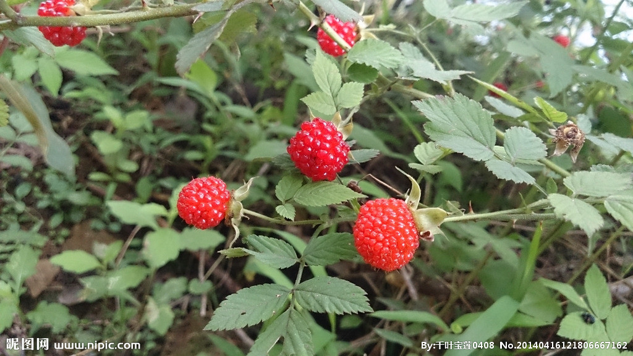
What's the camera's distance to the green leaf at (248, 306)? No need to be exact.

12 cm.

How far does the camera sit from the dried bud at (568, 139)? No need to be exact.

13 cm.

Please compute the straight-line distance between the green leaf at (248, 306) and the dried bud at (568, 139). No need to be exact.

10 cm.

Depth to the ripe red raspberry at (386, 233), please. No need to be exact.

12 cm.

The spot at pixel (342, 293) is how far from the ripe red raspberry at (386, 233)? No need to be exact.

2 cm.

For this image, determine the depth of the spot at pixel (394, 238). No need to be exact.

12 cm.

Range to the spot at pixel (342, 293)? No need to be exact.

12 cm.

